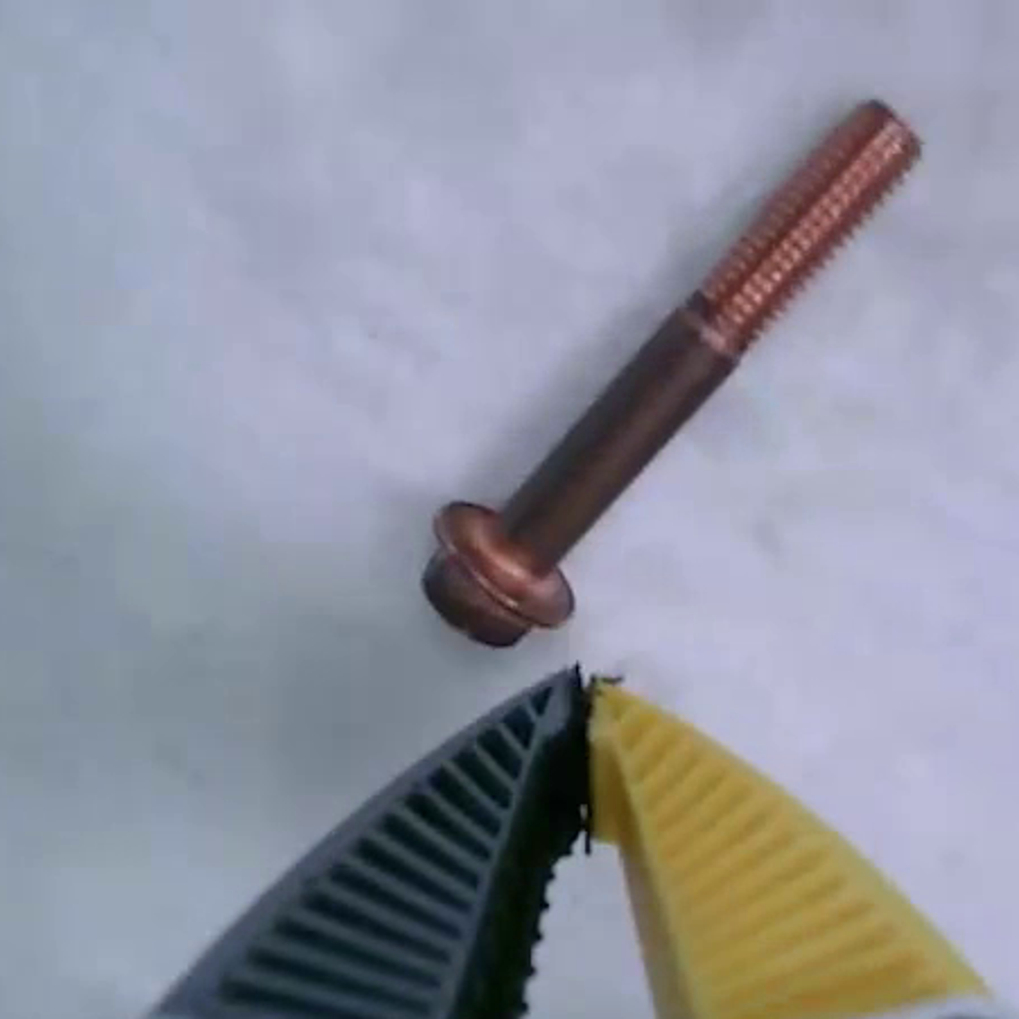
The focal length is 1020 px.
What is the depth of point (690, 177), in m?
0.117
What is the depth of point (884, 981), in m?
0.084
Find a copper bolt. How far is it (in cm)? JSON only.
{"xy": [651, 401], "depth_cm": 12.0}
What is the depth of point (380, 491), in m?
0.132
